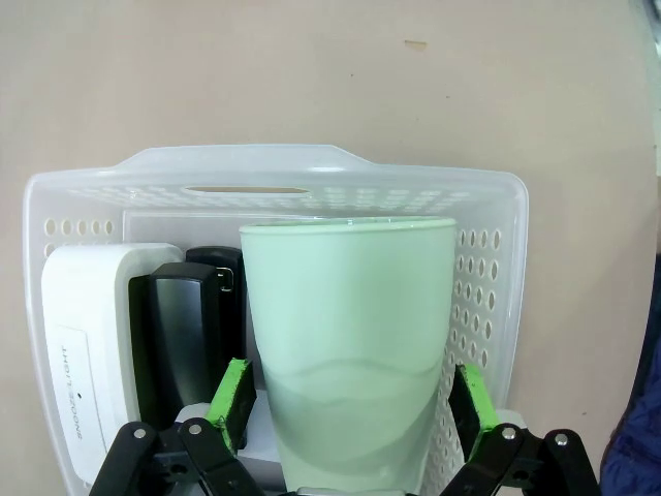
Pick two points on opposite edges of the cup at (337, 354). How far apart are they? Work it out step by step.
Actual span ≈ 5.7 cm
Edges: (260, 354), (442, 354)
Apparent span = 442 - 260 = 182 px
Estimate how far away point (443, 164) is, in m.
0.183
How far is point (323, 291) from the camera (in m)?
0.096
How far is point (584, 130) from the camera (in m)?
0.166
